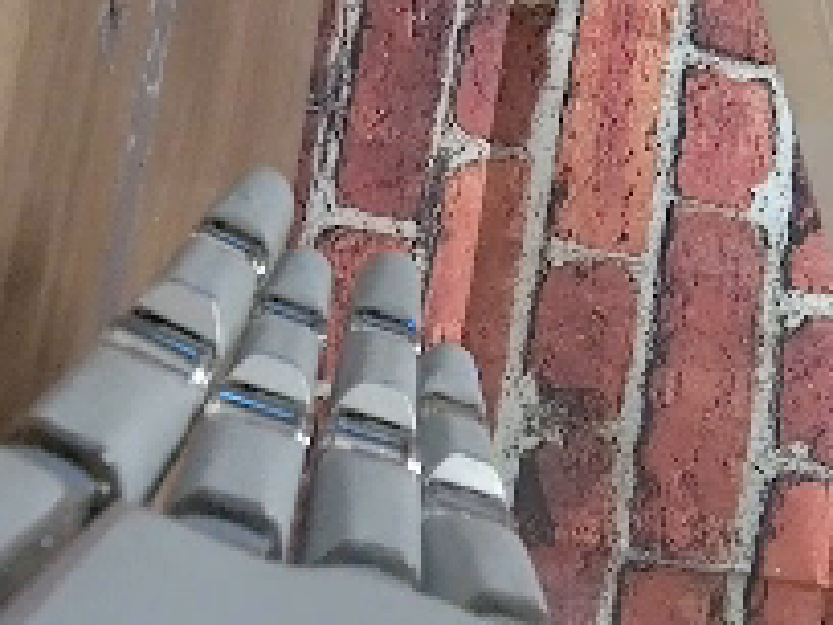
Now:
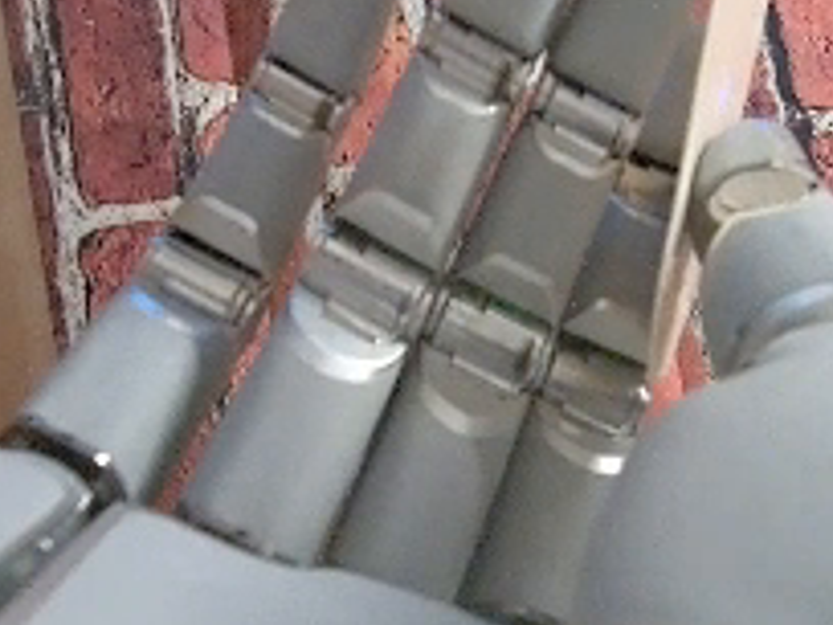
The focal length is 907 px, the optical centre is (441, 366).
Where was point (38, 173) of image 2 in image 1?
[305, 163]
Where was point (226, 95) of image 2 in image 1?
[480, 150]
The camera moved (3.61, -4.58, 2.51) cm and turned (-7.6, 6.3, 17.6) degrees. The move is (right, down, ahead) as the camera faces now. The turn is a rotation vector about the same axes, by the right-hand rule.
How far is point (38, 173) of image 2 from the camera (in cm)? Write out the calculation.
Same point in image 1: (305, 163)
Lens distortion: small, but non-square pixels can throw off triangulation
Depth ≈ 47.8 cm
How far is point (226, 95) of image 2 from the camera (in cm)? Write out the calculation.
Same point in image 1: (480, 150)
Lens distortion: small, but non-square pixels can throw off triangulation
Depth ≈ 50.2 cm
